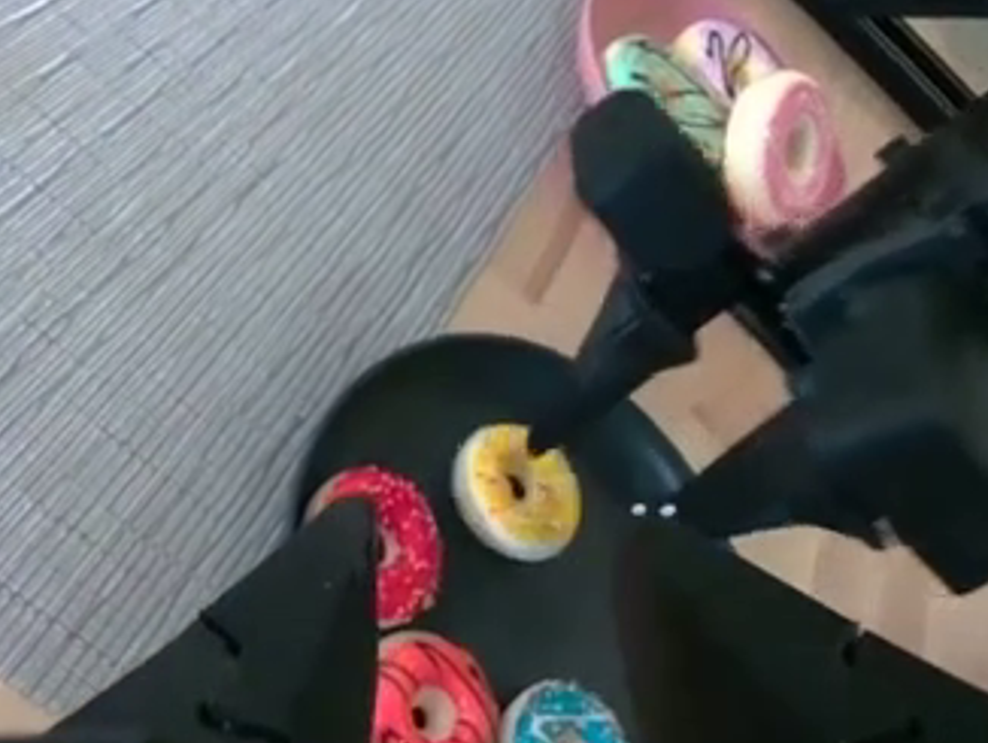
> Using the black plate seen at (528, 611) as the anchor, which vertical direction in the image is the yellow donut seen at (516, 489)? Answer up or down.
up
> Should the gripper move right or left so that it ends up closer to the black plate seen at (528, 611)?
right
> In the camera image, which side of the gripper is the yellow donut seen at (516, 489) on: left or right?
right
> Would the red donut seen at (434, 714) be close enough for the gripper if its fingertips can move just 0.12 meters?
no
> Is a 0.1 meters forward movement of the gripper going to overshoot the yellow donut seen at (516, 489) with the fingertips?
no
